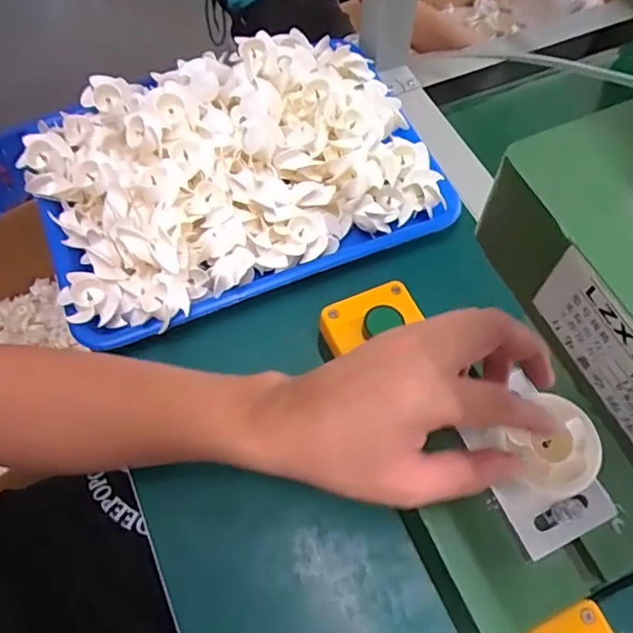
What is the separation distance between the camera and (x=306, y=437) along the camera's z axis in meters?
0.276

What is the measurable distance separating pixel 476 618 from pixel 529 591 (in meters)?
0.034

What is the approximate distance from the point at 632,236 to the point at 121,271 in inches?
14.59

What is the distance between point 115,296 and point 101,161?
115 mm

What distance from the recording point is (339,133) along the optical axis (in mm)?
463

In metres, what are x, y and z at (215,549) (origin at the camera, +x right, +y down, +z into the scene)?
(-0.067, 0.155, 0.377)

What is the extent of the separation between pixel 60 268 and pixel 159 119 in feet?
0.509

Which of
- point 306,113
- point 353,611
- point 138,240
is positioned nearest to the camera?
point 353,611

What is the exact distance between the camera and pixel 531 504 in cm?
31.5

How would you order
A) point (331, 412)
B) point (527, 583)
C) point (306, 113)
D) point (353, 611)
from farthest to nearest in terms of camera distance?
point (306, 113) > point (353, 611) > point (527, 583) > point (331, 412)

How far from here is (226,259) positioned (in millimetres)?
433

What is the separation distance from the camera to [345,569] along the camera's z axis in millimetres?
377

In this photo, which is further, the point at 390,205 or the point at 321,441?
the point at 390,205

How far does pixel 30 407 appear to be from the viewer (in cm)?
33.2

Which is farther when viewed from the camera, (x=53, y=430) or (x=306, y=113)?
(x=306, y=113)

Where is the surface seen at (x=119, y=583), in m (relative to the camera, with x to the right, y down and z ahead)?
(-0.180, 0.244, 0.520)

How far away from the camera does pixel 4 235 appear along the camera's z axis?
902 mm

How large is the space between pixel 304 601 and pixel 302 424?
0.526 feet

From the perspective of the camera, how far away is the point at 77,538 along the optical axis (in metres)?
0.525

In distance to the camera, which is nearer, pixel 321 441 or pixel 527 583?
pixel 321 441

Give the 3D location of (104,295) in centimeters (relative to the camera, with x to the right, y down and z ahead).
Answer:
(-16.1, -1.6, 42.7)

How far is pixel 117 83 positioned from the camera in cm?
48.4

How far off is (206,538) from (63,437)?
0.119 metres
